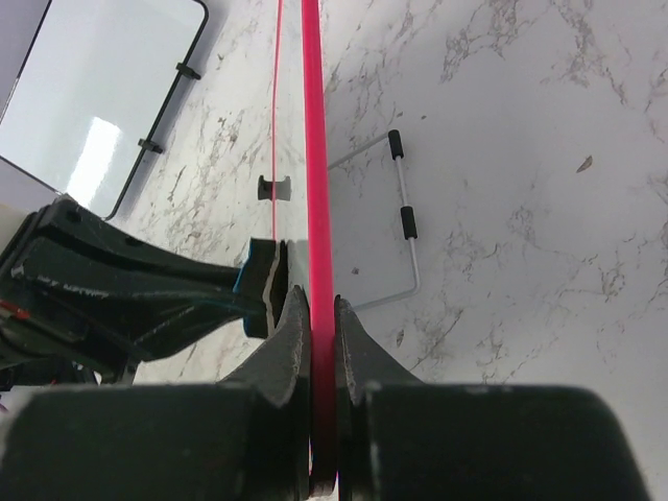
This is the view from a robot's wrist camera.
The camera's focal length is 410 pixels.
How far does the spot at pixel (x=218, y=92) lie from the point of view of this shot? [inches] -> 25.3in.
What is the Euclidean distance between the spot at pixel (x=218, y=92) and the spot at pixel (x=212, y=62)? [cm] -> 8.7cm.
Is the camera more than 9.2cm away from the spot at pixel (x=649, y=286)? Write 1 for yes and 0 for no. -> 1
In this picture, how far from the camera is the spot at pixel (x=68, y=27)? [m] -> 0.736m.
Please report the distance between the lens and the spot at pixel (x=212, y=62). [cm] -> 68.7cm.
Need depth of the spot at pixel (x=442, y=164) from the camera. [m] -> 0.334m.
